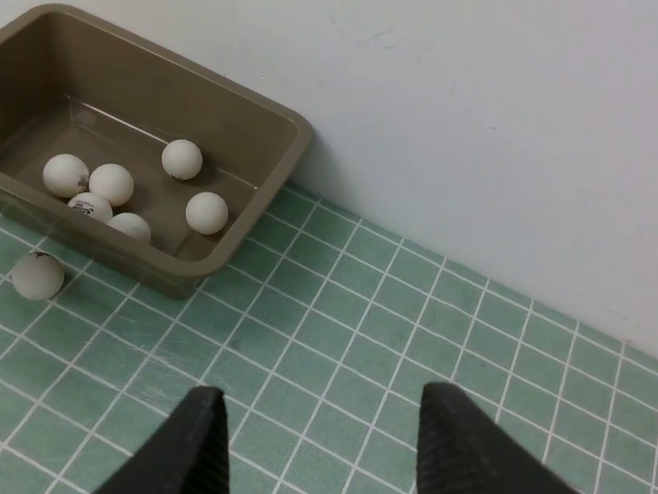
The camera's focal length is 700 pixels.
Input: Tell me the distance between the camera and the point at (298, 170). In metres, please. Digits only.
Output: 0.73
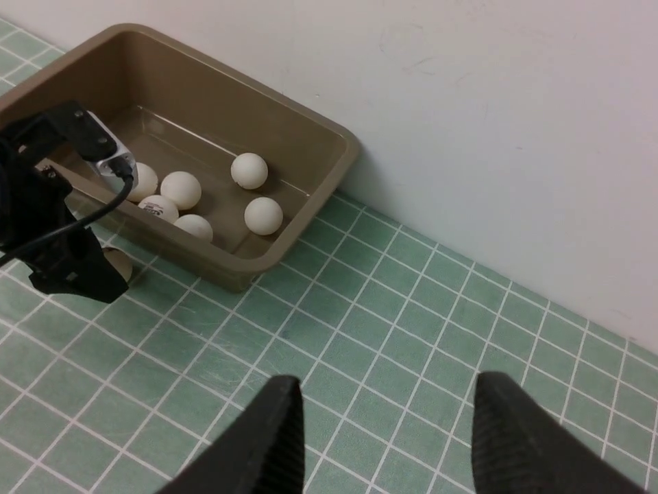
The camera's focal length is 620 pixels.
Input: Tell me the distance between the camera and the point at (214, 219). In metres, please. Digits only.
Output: 0.67
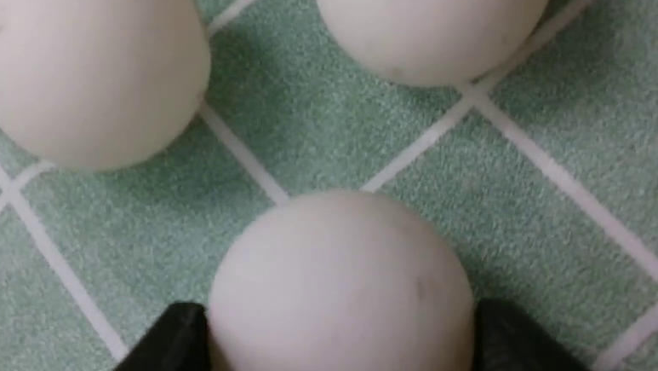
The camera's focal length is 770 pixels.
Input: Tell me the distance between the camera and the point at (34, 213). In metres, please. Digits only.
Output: 0.15
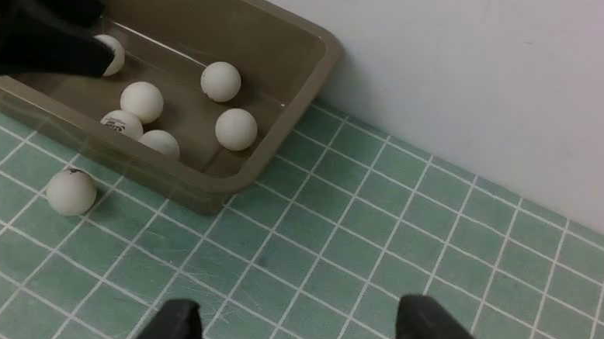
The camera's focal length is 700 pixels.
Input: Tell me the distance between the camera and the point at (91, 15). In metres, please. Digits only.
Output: 0.45
